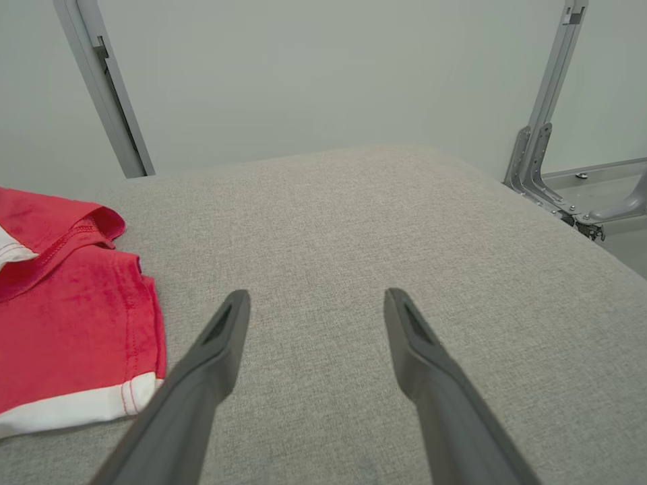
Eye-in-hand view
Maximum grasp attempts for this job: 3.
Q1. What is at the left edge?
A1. It is a red cloth item with white trim, possibly a garment.

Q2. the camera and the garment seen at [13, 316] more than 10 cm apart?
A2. Yes

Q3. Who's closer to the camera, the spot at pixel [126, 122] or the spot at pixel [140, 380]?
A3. Should be the spot at pixel [140, 380].

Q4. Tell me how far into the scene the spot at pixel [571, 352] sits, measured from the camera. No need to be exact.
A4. Looks like 19 cm.

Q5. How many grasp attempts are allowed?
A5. Up to 3 grasp attempts are allowed.

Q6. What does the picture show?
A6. A two-fingered gripper is over a grey fabric-like surface with a red and white cloth item on the left and metal frame parts near pale panels behind.

